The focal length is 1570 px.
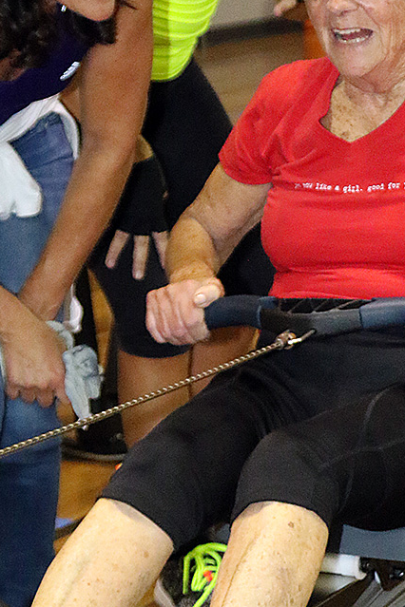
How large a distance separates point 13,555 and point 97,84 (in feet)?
2.43

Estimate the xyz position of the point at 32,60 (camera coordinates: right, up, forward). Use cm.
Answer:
(-24, 34, 219)

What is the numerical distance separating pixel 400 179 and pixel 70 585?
734 millimetres

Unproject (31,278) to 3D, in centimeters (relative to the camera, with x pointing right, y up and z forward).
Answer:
(-26, 4, 238)

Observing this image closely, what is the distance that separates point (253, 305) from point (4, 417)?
46 cm

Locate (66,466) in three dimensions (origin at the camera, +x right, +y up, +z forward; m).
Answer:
(-0.31, -0.37, 3.59)

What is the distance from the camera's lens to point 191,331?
2.17 meters

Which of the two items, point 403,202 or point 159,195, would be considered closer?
point 403,202

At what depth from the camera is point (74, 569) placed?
5.91 ft

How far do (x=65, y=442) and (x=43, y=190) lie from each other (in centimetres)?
138

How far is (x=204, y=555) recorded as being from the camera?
8.73 ft

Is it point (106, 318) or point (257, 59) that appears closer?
point (106, 318)

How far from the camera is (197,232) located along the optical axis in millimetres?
2352

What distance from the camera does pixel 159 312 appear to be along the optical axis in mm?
2195

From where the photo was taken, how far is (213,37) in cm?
1016

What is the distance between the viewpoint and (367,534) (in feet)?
6.45

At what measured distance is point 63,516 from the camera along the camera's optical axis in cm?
326

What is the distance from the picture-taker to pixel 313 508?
70.5 inches

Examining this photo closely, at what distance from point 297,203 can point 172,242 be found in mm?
230

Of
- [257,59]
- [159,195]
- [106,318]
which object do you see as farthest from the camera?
[257,59]

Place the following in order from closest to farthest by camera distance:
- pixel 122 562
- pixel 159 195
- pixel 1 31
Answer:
pixel 122 562, pixel 1 31, pixel 159 195

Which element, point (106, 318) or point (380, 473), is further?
point (106, 318)

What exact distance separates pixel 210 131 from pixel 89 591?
1.36m
